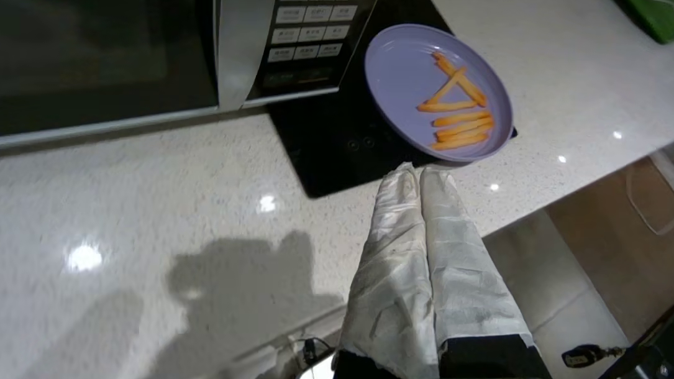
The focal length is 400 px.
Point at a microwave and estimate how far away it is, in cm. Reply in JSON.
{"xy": [117, 52], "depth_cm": 25.6}
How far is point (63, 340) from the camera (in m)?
0.275
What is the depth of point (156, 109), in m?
0.316
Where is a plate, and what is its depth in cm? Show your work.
Position in the image: (406, 77)
Edge pixels: (378, 33), (496, 152)
Span in pixels = √((496 - 378)² + (152 - 33)²) = 168 px
Real span ≈ 19.4 cm
Depth = focal length · real span / span in pixels = 400 · 19.4 / 168 = 46.2 cm
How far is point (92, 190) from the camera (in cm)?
32.1
